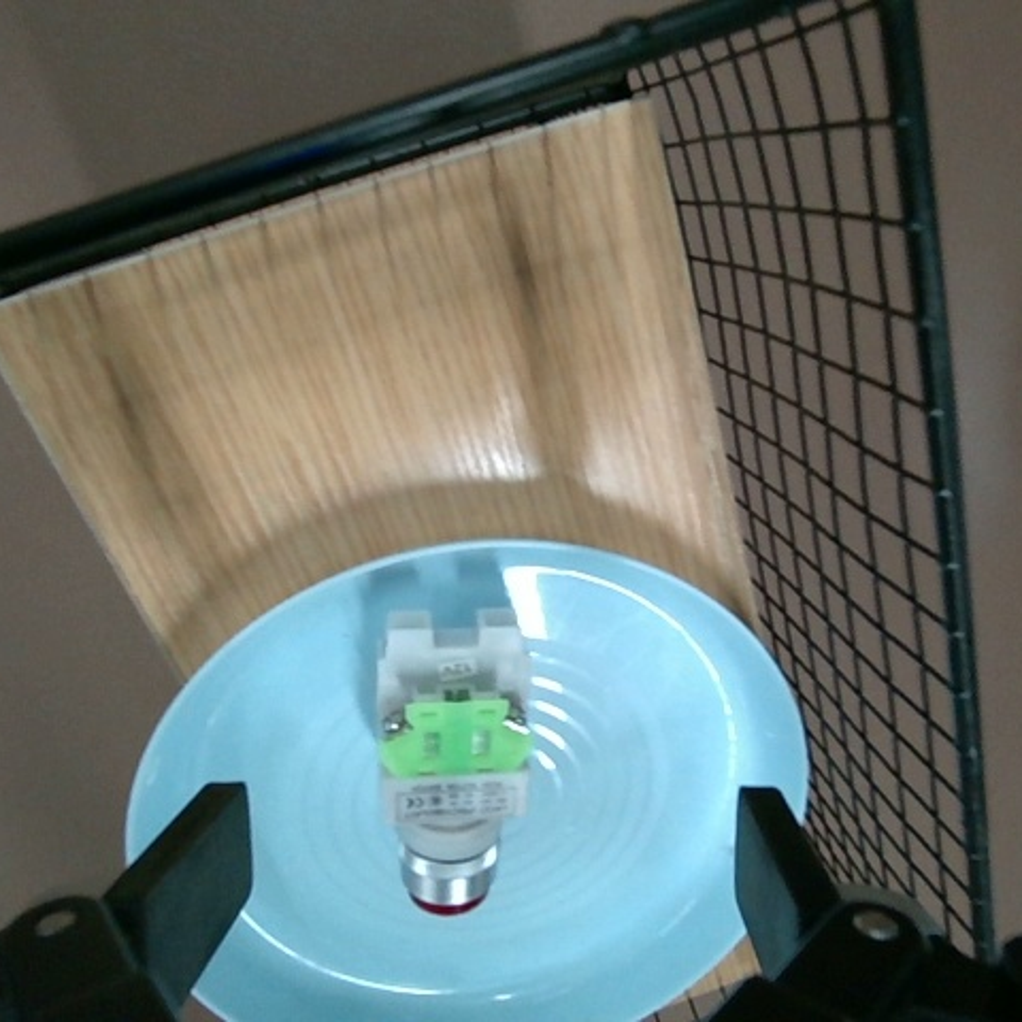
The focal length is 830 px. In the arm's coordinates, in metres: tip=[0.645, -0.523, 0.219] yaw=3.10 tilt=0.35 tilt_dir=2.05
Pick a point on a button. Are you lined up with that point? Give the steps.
Button: pixel (456, 744)
Spot straight below the gripper: (478, 749)
Gap right in the image ≈ -0.005 m
Gap up in the image ≈ 0.002 m
Image right, in the arm's axes = (cos(yaw), sin(yaw)) = (cos(3.10), sin(3.10)) = (-0.999, 0.042)
Image up, in the arm's axes = (-sin(yaw), cos(yaw)) = (-0.042, -0.999)
Move = gap right × image right + gap up × image up = -0.005 × (-0.999, 0.042) + 0.002 × (-0.042, -0.999) = (0.005, -0.002) m
Goal = tip + move = (0.645, -0.523) + (0.005, -0.002) = (0.650, -0.525) m
Distance to move = √(0.005² + (-0.002)²) = 0.005 m
Lined up (within 0.02 m)? 0.005 < 0.02, so yes
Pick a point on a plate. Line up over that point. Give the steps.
Plate: pixel (678, 703)
Spot straight below the gripper: (478, 749)
Gap right in the image ≈ 0.059 m
Gap up in the image ≈ -0.017 m (measured in the arm's xy plane; from this camera angle, the point appears above the landing spot)
Image right, in the arm's axes = (cos(yaw), sin(yaw)) = (cos(3.10), sin(3.10)) = (-0.999, 0.042)
Image up, in the arm's axes = (-sin(yaw), cos(yaw)) = (-0.042, -0.999)
Move = gap right × image right + gap up × image up = 0.059 × (-0.999, 0.042) + (-0.017) × (-0.042, -0.999) = (-0.058, 0.019) m
Goal = tip + move = (0.645, -0.523) + (-0.058, 0.019) = (0.587, -0.504) m
Distance to move = √((-0.058)² + 0.019²) = 0.061 m
Lined up before the move (within 0.02 m)? 0.061 ≥ 0.02, so no
